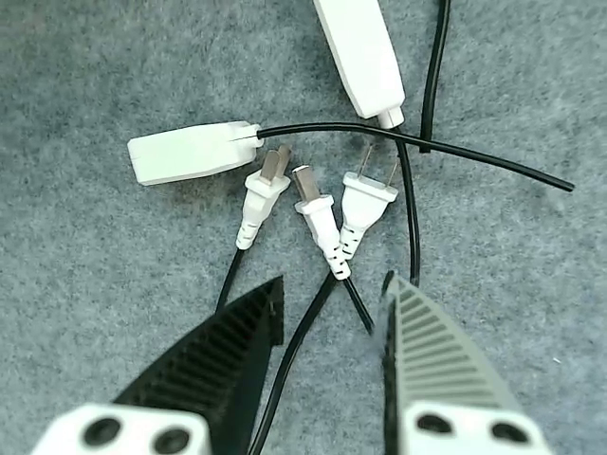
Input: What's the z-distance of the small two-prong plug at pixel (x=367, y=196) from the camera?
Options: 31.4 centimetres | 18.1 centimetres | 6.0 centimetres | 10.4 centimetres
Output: 18.1 centimetres
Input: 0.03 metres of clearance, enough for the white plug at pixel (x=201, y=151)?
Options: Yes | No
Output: Yes
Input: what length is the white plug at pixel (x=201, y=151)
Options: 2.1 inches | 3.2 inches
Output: 2.1 inches
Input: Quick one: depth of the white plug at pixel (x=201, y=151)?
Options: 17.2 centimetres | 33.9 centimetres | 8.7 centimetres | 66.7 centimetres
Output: 17.2 centimetres
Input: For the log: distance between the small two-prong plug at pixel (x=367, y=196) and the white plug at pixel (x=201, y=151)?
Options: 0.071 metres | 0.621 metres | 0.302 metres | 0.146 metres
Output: 0.071 metres
